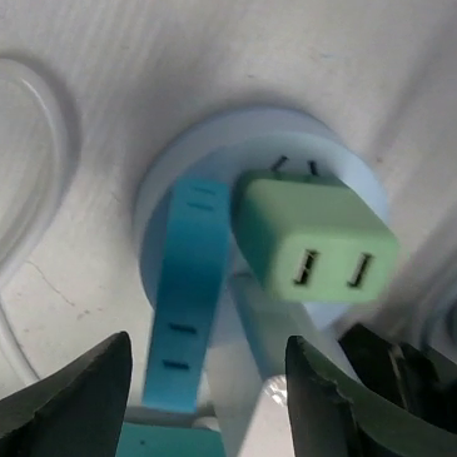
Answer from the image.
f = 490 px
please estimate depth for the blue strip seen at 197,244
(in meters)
About 0.134 m.
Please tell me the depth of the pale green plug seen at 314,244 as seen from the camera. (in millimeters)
About 138 mm.
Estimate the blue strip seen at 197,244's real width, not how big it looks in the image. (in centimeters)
I'd say 1.7 cm.
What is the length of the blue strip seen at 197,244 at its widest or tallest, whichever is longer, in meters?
Somewhere around 0.072 m.
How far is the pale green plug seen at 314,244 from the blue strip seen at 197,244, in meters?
I get 0.033 m.
